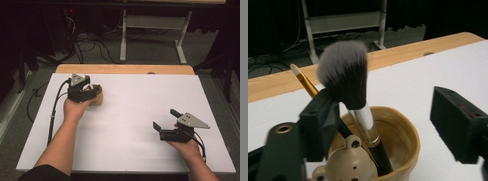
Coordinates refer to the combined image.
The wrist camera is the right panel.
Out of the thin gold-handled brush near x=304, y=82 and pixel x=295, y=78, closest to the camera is the thin gold-handled brush near x=304, y=82.
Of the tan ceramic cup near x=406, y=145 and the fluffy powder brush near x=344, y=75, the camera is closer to the fluffy powder brush.
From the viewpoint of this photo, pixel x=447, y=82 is 317 mm away.
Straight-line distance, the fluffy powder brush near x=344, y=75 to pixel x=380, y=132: 110 mm.
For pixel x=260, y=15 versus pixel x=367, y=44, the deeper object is pixel x=367, y=44.
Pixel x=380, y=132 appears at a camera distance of 176 mm.
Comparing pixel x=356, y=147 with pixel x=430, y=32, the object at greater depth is pixel x=430, y=32.
